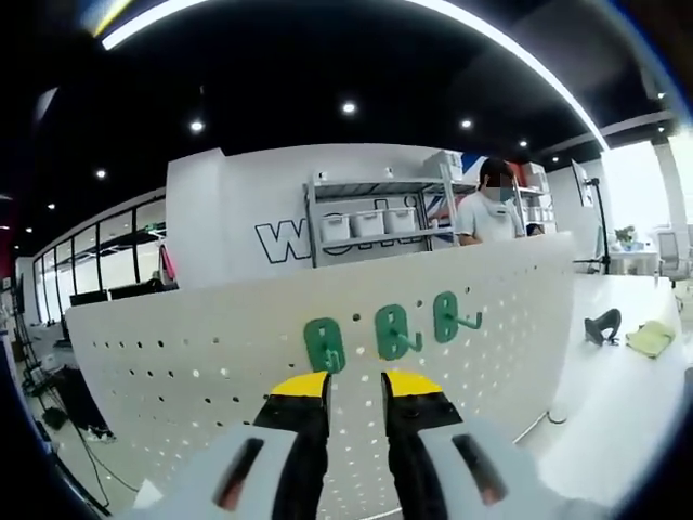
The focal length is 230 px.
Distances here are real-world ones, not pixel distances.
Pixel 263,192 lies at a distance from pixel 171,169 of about 1.24 meters.
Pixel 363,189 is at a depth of 2.35 meters.
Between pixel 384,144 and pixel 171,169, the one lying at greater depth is pixel 384,144.
